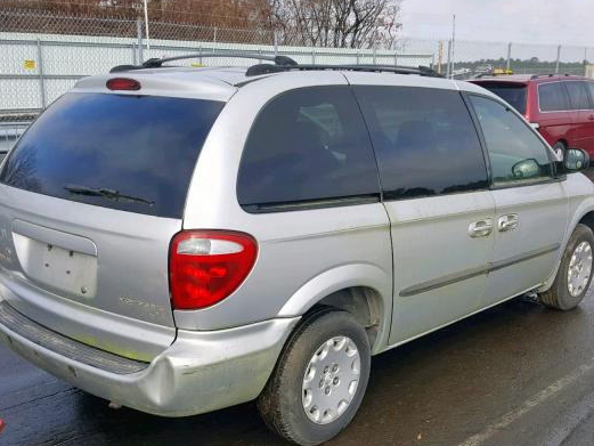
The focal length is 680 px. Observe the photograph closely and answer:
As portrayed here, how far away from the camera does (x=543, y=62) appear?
23326 mm

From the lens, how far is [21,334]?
10.7ft

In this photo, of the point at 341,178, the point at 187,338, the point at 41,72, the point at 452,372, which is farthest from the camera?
the point at 41,72

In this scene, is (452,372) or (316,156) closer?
(316,156)

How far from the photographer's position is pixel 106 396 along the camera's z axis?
2.95 metres

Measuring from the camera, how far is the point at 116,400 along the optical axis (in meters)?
2.93

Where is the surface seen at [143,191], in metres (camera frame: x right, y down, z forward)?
(-0.65, -0.14, 2.92)

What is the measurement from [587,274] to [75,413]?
4022 mm

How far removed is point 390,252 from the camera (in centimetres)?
345

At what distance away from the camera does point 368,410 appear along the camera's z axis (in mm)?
3796

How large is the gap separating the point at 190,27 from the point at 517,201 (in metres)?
14.2

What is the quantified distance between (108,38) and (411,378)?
46.4 ft

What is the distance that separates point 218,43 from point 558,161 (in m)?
14.1

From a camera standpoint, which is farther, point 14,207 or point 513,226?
point 513,226

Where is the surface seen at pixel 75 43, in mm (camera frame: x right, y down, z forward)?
(-4496, -3640, 14092)

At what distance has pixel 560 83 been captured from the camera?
11.6 m

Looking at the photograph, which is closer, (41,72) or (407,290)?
(407,290)

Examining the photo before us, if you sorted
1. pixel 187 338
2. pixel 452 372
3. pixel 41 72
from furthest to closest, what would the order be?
1. pixel 41 72
2. pixel 452 372
3. pixel 187 338

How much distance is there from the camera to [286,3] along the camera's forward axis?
89.9 ft

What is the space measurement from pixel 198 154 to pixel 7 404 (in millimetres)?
2012

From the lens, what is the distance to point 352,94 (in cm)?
353

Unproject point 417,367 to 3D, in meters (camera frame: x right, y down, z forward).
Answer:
(0.79, 0.94, 4.37)

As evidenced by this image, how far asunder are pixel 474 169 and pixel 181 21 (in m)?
16.5
